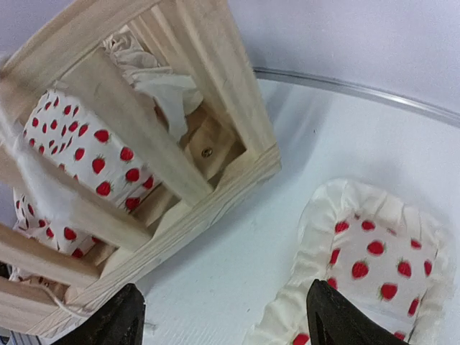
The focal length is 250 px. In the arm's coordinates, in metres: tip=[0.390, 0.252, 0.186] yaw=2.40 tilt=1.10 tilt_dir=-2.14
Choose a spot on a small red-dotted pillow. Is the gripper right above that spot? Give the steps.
Small red-dotted pillow: pixel (379, 249)
Going straight down, the gripper lands at: (275, 311)
Offset right in the picture ~ 0.104 m
Offset up in the picture ~ 0.040 m
Picture right, in the arm's axes = (cos(yaw), sin(yaw)) = (cos(2.40), sin(2.40)) = (-0.737, 0.675)
Picture up, in the arm's axes = (-sin(yaw), cos(yaw)) = (-0.675, -0.737)
Move = offset right * picture right + offset up * picture up = 0.104 * (-0.737, 0.675) + 0.040 * (-0.675, -0.737) = (-0.104, 0.041) m
New position = tip + move = (0.390, 0.252) + (-0.104, 0.041) = (0.286, 0.293) m
Distance to move = sqrt((-0.104)**2 + 0.041**2) = 0.112 m
Lined up (within 0.02 m)? 0.112 >= 0.02, so no
